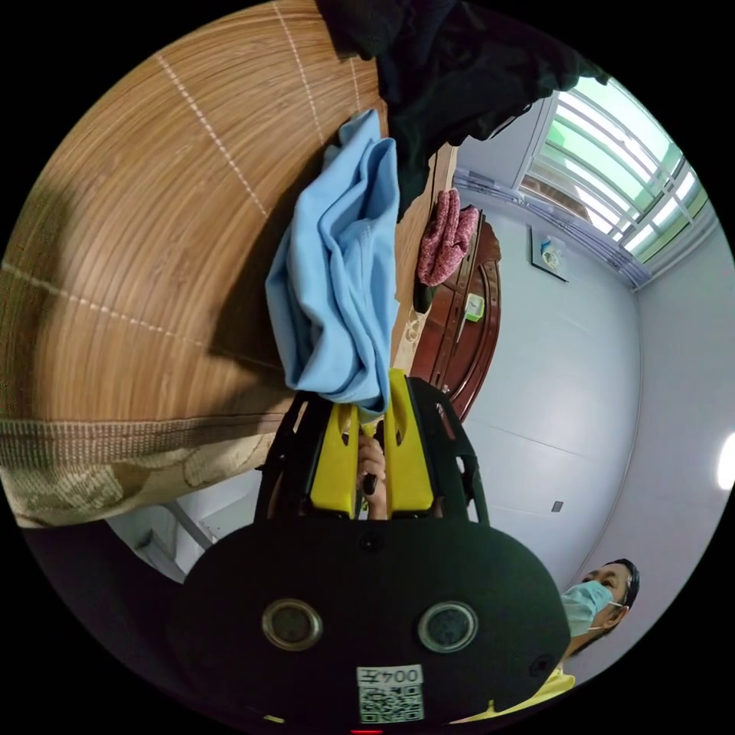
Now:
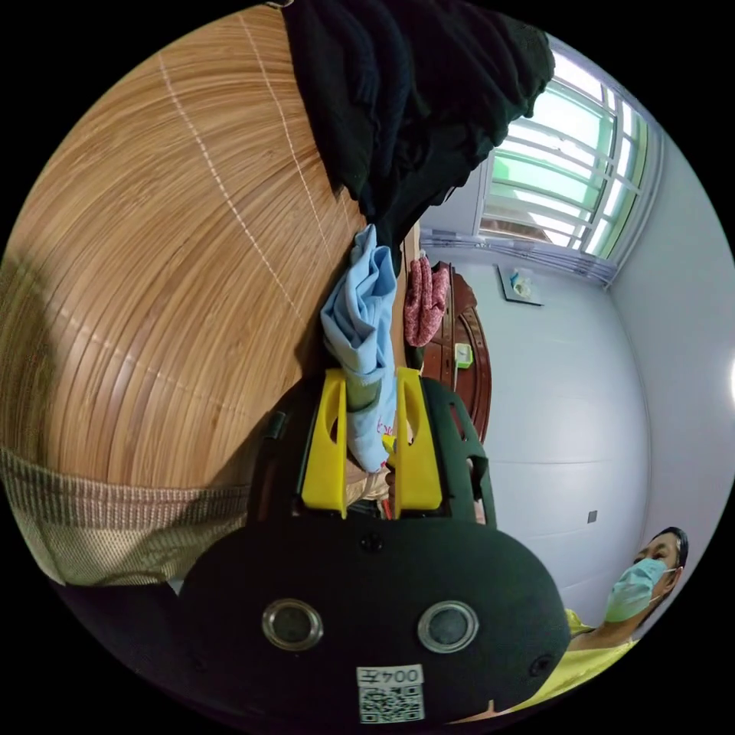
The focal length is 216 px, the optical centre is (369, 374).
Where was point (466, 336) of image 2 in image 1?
[482, 289]
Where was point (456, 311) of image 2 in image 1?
[477, 260]
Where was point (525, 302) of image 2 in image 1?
[551, 272]
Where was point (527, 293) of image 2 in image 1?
[555, 265]
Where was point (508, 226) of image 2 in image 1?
[552, 192]
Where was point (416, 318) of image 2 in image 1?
[433, 254]
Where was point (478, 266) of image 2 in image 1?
[510, 222]
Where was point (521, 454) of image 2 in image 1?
[508, 424]
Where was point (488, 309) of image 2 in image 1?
[511, 268]
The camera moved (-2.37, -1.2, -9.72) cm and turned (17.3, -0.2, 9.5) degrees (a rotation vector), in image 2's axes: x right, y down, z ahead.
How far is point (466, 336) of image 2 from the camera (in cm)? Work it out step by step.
Match in image 1: (482, 289)
Lens distortion: too large to triangulate
Estimated depth ≈ 202.1 cm
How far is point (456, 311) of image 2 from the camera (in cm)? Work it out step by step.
Match in image 1: (477, 260)
Lens distortion: too large to triangulate
Estimated depth ≈ 215.3 cm
